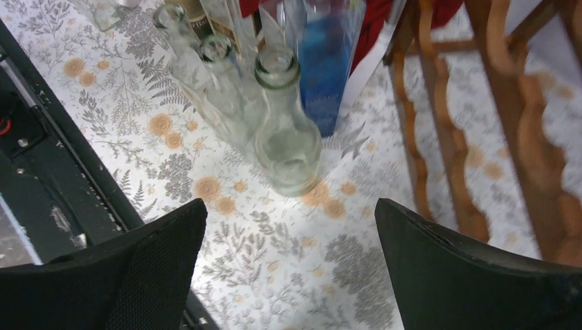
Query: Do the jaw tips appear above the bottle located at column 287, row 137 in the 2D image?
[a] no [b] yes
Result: a
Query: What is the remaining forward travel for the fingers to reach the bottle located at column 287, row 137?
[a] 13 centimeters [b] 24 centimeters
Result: a
